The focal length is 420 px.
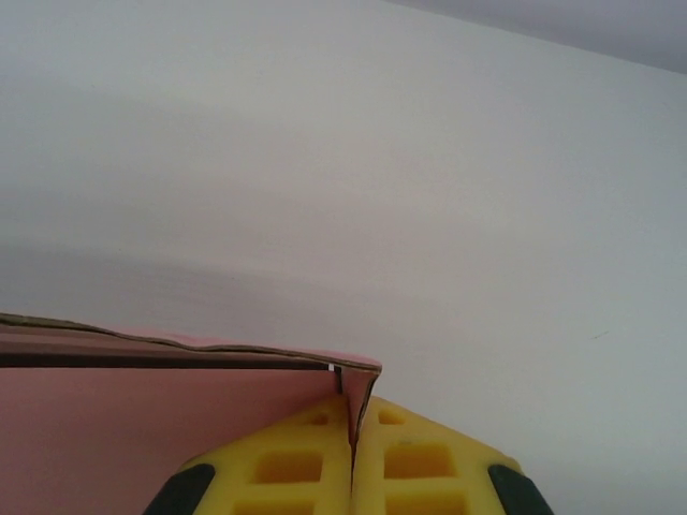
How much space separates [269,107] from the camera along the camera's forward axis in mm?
309

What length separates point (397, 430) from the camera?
0.07 metres

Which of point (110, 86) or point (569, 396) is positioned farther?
point (110, 86)

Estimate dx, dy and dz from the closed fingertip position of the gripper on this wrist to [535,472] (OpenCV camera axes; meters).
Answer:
(0.090, 0.068, 0.106)

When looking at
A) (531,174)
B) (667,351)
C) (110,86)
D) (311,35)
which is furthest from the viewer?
(311,35)

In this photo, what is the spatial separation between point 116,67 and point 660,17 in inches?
23.26

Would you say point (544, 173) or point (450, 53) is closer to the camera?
point (544, 173)

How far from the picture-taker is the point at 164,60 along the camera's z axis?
12.42 inches

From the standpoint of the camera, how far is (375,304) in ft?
0.77

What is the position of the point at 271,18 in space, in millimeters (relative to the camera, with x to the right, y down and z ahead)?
(-68, -216, 378)

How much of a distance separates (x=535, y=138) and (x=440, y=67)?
0.366ft

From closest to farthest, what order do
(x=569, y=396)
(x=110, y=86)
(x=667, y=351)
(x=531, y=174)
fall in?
(x=569, y=396) < (x=667, y=351) < (x=110, y=86) < (x=531, y=174)

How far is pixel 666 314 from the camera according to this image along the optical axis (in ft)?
0.90

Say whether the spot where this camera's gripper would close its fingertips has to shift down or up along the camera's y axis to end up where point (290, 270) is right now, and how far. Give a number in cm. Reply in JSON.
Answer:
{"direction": "up", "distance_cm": 2.8}

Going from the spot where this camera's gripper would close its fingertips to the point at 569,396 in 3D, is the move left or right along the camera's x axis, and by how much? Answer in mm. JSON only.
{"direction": "right", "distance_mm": 121}

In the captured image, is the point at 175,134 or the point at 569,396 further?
the point at 175,134

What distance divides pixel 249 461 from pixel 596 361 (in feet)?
0.79

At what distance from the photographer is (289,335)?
0.21 metres

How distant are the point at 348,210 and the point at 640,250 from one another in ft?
0.72

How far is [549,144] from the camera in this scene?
0.36 m

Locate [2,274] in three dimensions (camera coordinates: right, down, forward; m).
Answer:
(-0.166, 0.008, 0.201)

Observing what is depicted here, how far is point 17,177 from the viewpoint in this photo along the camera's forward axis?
0.23m

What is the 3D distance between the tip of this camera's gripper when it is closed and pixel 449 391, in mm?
136

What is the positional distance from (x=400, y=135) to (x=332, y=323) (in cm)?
17.0

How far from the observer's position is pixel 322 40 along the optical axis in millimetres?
375

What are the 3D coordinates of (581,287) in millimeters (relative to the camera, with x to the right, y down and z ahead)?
(154, 20, 272)

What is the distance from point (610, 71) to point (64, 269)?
0.55 metres
